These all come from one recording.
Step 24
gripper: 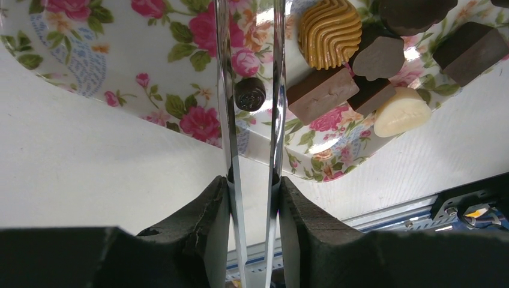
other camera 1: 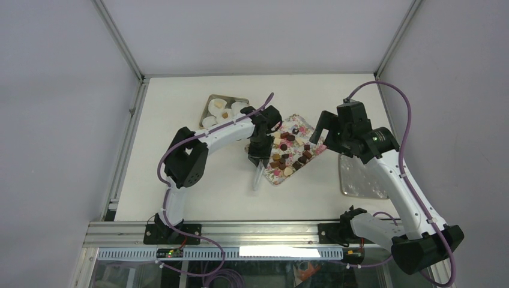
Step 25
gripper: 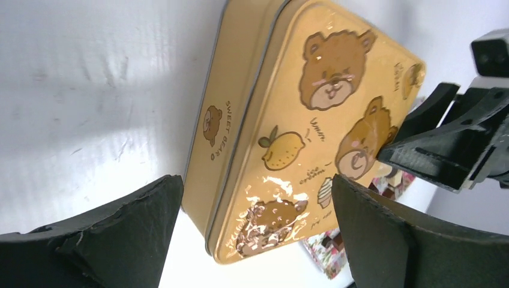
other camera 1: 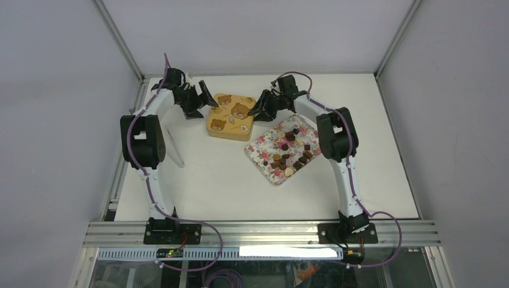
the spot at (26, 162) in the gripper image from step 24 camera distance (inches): 6.4
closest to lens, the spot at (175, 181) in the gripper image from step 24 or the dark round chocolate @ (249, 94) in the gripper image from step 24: dark round chocolate @ (249, 94) in the gripper image from step 24
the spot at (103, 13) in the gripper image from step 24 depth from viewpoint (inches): 4.2
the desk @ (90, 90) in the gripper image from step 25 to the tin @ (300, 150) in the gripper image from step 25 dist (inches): 5.2
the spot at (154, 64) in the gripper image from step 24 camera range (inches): 5.0
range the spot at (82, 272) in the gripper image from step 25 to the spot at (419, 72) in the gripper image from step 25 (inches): 10.4
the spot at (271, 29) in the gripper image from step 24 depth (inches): 4.9
